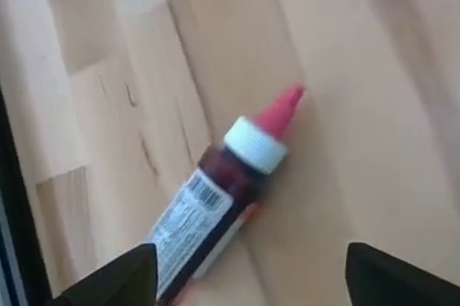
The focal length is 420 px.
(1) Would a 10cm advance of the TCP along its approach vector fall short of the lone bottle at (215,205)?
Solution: no
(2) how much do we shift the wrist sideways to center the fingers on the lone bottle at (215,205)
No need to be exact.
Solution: 1cm left
